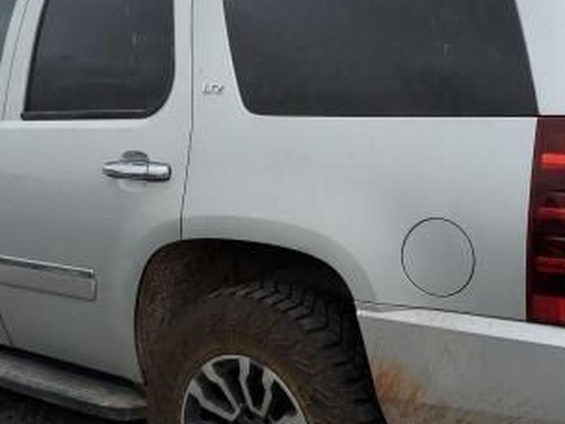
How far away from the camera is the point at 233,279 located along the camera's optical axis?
2.89 m

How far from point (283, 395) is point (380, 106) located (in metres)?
0.86

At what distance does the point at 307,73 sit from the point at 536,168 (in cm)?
75

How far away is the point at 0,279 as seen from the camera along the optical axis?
3354 millimetres

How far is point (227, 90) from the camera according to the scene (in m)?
2.73

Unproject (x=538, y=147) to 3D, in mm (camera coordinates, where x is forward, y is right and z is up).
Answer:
(2119, 595, 149)

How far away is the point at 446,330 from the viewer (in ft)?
7.27

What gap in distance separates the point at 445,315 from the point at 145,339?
1135 millimetres

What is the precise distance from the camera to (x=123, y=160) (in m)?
2.91

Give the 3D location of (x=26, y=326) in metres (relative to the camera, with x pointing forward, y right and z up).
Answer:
(3.35, -0.92, -0.41)

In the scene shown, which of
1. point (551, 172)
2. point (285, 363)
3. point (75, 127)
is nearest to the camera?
point (551, 172)

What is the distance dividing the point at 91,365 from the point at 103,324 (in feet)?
0.74

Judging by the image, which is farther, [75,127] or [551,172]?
[75,127]

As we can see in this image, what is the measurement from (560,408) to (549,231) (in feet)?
1.35

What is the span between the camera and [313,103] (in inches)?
99.9

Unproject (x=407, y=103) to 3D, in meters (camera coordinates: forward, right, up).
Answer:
(2.34, 0.32, 0.28)

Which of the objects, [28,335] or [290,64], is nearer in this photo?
[290,64]

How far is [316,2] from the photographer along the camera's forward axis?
2.62 meters

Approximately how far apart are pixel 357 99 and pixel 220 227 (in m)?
0.55

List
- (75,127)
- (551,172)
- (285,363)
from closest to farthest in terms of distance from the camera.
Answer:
(551,172) < (285,363) < (75,127)

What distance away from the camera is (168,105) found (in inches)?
113

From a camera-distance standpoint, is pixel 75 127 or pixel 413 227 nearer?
pixel 413 227

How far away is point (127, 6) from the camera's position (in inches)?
123
